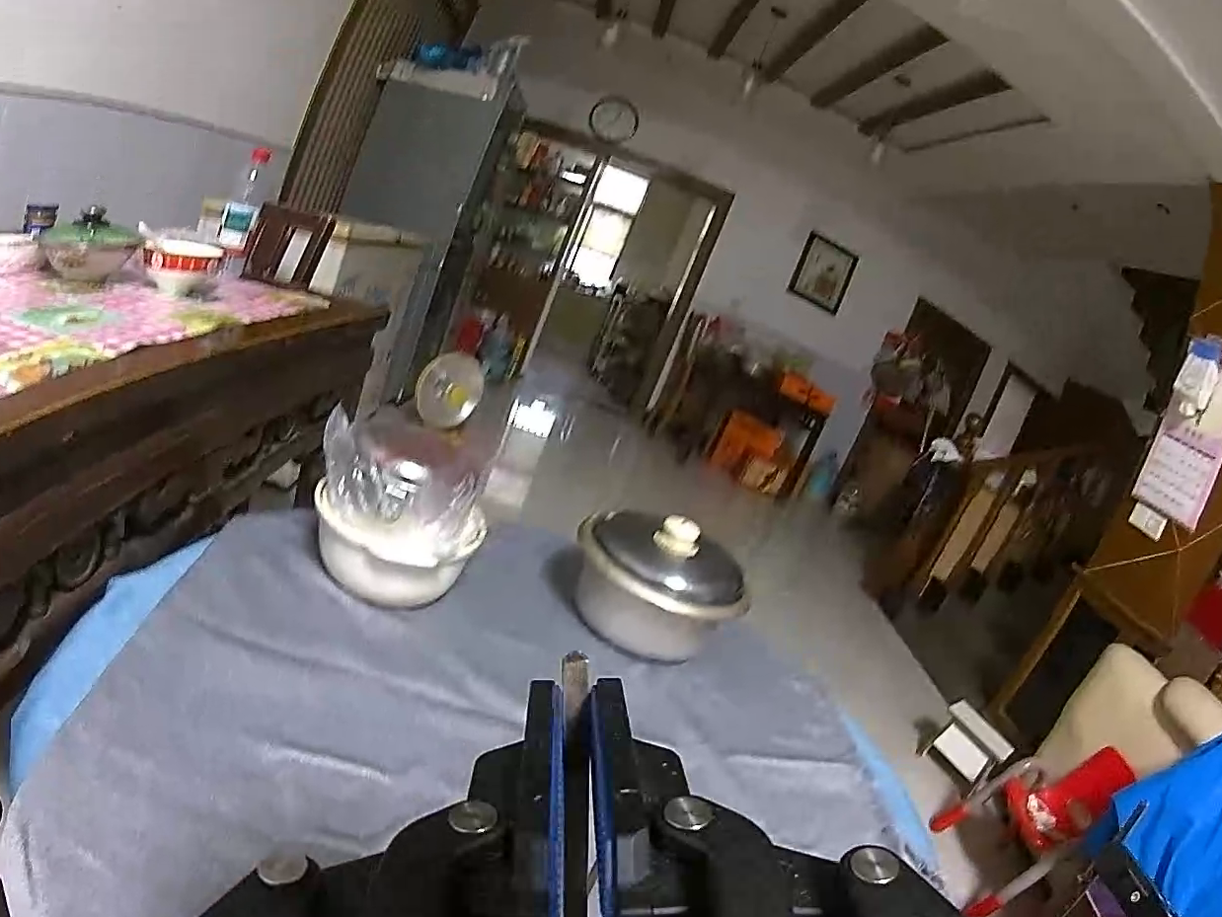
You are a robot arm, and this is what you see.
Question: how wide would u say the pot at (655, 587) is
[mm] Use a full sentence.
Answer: The width across the pot at (655, 587) works out to 197 millimeters.

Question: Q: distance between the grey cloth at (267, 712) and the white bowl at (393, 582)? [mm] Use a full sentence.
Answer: Taking depth into account, the grey cloth at (267, 712) and the white bowl at (393, 582) are 191 millimeters apart.

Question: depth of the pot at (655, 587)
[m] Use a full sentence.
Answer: Measured from the camera, the pot at (655, 587) is 0.637 meters away.

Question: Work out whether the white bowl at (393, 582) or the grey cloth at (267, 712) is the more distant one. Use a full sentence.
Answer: Of the white bowl at (393, 582) and the grey cloth at (267, 712), the one with the larger depth is the white bowl.

